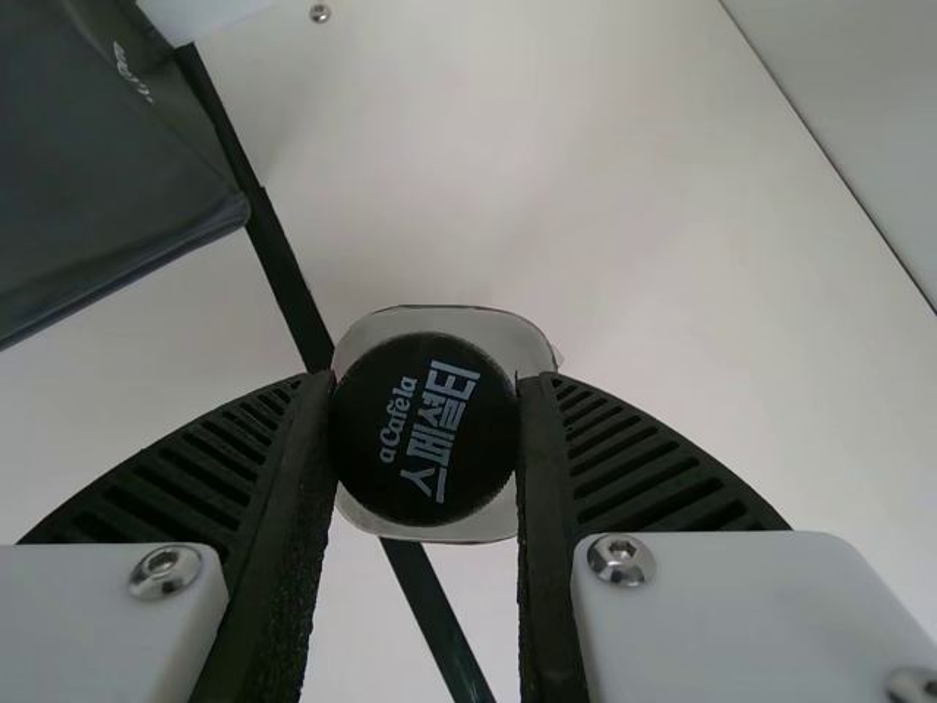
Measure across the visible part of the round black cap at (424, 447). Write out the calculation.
Actual size ≈ 3.7 cm
Edges: (424, 333), (424, 525)
Size in pixels = 525 − 333 = 192 px
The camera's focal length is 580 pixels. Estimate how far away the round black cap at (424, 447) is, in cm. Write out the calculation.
Distance = focal length × actual size ÷ size in pixels = 580 × 3.7 ÷ 192 = 11.2 cm
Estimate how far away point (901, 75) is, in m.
0.276
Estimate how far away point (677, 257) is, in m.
0.317
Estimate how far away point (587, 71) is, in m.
0.344
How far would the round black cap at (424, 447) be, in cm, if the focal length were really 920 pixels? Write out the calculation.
Distance = focal length × actual size ÷ size in pixels = 920 × 3.7 ÷ 192 = 17.7 cm
